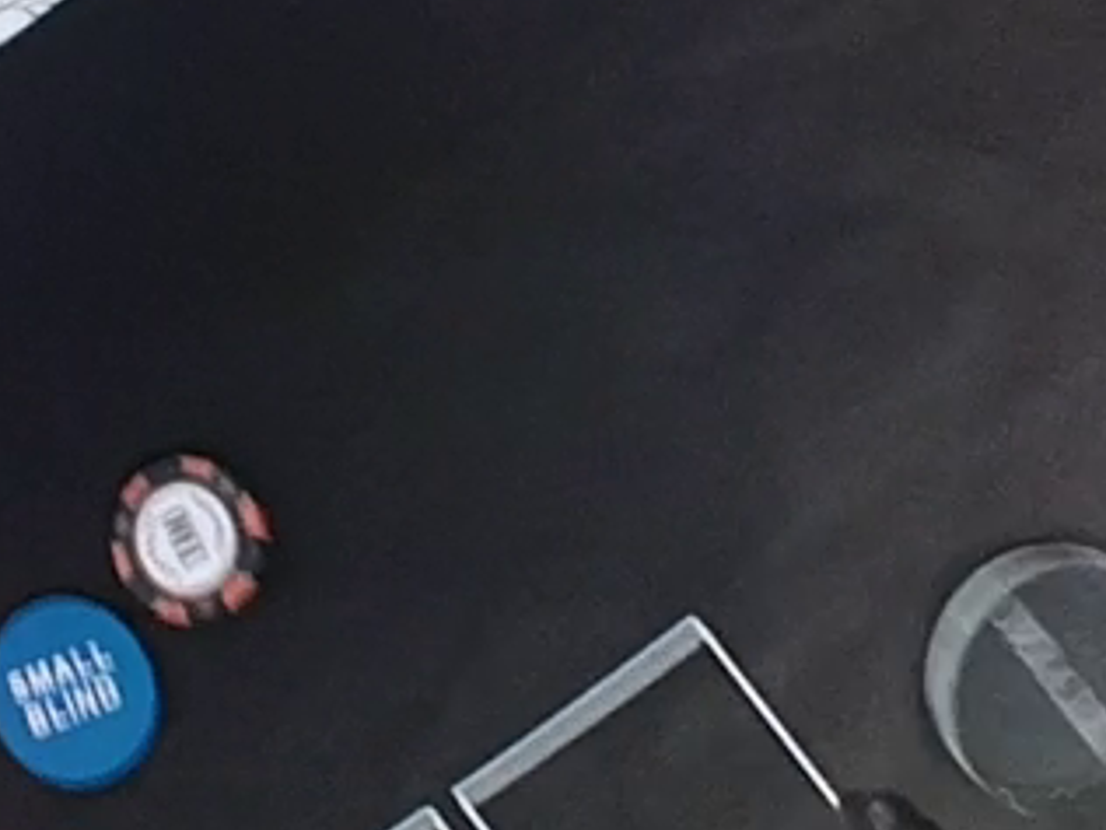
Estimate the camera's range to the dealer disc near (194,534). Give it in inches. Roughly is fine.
Approximately 11 inches.
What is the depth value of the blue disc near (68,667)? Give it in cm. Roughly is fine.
It's 29 centimeters away.
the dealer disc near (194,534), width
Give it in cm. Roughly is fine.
It's about 4 centimeters across.
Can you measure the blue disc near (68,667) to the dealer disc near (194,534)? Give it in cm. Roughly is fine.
It comes to 5 centimeters.
